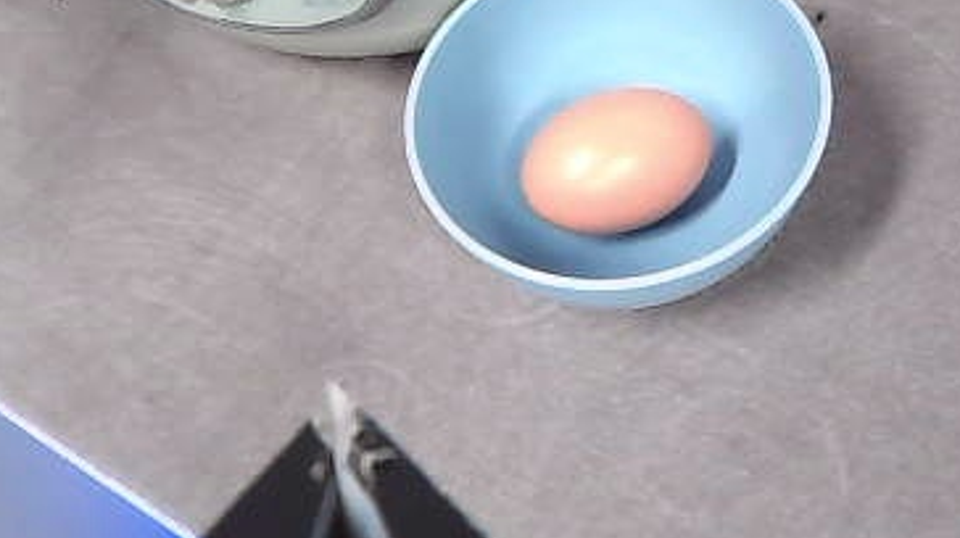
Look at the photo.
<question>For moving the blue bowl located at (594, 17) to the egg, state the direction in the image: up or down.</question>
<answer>down</answer>
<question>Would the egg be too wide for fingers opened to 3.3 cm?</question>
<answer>yes</answer>
